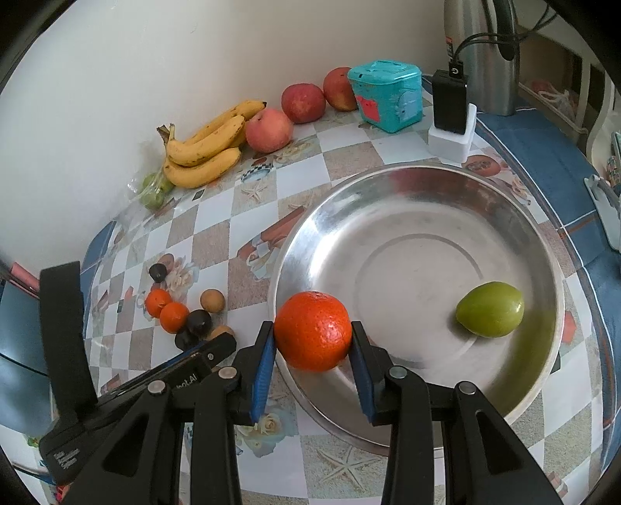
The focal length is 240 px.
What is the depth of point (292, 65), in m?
0.317
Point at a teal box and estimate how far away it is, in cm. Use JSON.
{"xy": [387, 86], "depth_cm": 20.7}
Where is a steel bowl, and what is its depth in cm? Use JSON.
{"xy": [399, 241], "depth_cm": 20.1}
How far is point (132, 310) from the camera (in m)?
0.302
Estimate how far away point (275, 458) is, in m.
0.150
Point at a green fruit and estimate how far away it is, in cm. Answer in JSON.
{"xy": [492, 309], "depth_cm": 12.0}
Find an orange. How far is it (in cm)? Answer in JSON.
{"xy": [311, 325], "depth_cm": 9.9}
